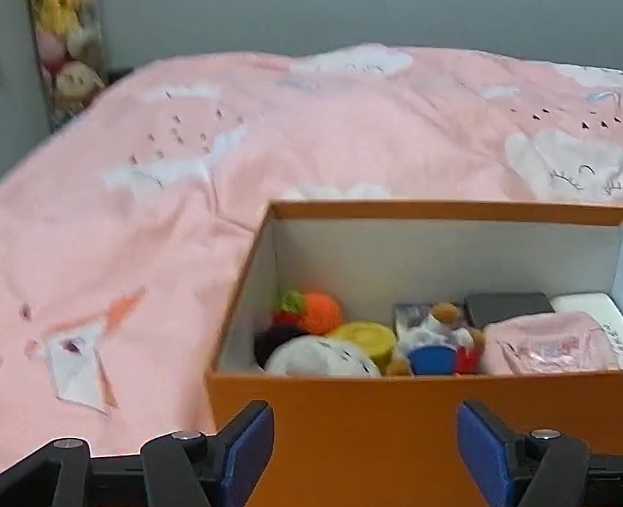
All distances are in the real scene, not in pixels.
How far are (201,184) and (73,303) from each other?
0.19 meters

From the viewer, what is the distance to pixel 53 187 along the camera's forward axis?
61.6 cm

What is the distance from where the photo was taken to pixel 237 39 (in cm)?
171.9

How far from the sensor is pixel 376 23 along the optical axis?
5.238ft

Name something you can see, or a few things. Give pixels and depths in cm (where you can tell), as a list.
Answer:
- open orange box [364, 452]: 22.7 cm
- white plush [316, 357]
- dark case [508, 303]: 38.4 cm
- pink cloud-print bedspread [436, 140]: 51.7 cm
- orange knitted toy [320, 312]: 38.6 cm
- pink pouch [545, 344]: 32.8 cm

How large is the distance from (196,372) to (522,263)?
9.62 inches

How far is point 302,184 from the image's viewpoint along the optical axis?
0.51 meters

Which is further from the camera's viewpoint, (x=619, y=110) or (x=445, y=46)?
(x=445, y=46)

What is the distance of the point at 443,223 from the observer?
37.2cm

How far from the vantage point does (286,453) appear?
9.10 inches

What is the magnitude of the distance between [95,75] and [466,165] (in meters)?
1.66

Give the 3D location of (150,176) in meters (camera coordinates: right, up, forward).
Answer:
(-0.191, 0.091, 0.617)

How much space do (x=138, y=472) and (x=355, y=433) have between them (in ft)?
0.47

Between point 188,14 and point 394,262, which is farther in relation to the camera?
point 188,14

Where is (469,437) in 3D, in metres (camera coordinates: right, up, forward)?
(0.036, -0.043, 0.117)

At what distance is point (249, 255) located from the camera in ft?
1.05

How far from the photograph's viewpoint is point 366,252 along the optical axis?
1.283 feet
